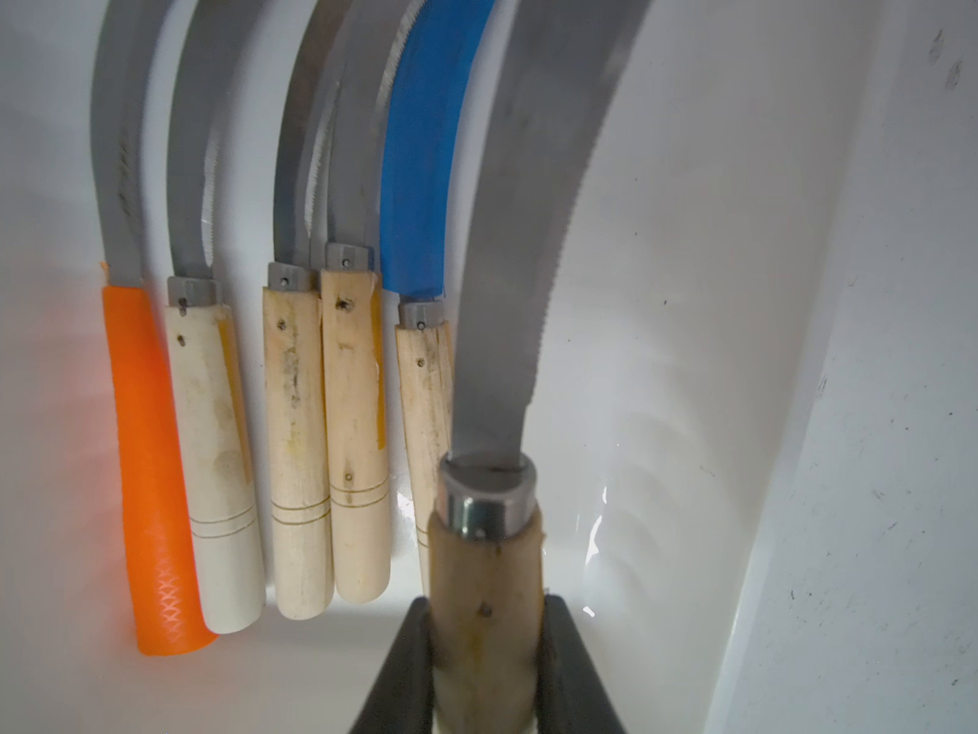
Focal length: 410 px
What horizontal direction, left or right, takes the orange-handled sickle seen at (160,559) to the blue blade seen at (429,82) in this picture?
Right
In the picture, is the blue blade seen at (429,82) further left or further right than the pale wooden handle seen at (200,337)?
Right
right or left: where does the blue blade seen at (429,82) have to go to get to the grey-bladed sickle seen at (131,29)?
Left
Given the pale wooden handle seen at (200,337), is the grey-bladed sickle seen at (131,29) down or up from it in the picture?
Up
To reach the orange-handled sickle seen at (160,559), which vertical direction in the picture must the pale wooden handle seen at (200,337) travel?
Down
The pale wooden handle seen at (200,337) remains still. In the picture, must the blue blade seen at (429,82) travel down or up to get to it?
Down
